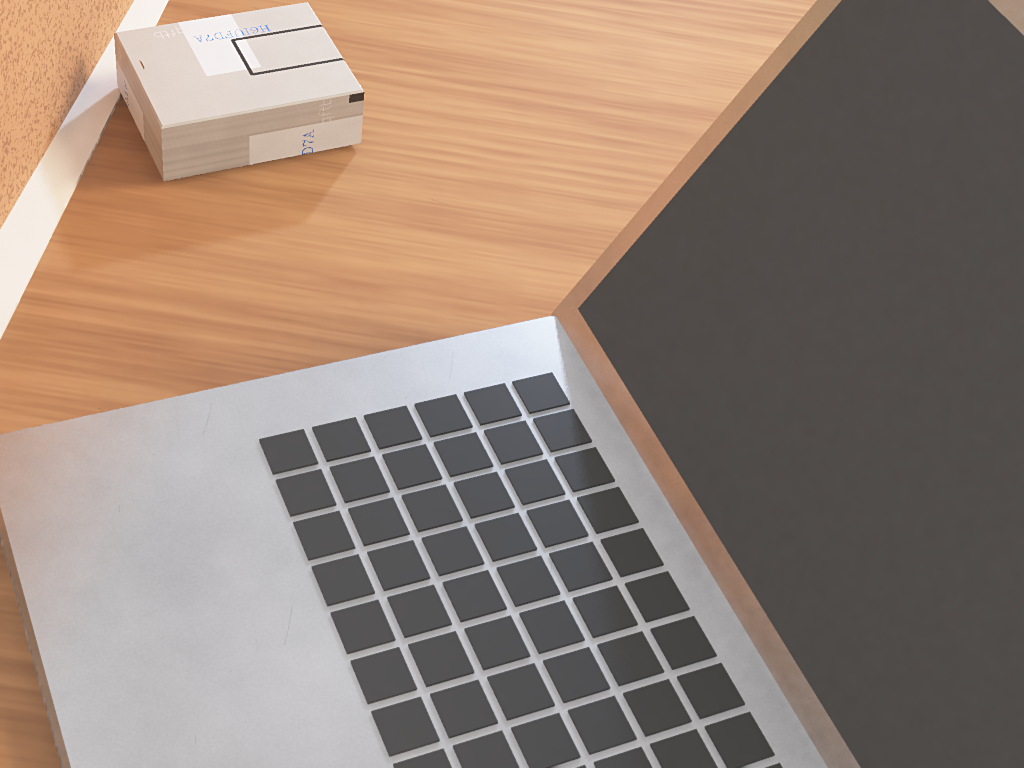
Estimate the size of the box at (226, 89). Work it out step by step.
Physical span ~ 9.2 cm
Edges: (129, 109), (347, 66)
Span in the image = sqrt((347 - 129)**2 + (109 - 66)**2) = 222 px
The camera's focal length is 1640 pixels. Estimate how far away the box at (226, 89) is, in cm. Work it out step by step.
Distance from the camera = focal length * physical span / span in the image = 1640 * 9.2 / 222 = 68.0 cm
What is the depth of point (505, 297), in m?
0.65
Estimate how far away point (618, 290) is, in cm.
60.2
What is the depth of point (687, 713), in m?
0.51
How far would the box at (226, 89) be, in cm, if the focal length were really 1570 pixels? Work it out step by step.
Distance from the camera = focal length * physical span / span in the image = 1570 * 9.2 / 222 = 65.1 cm
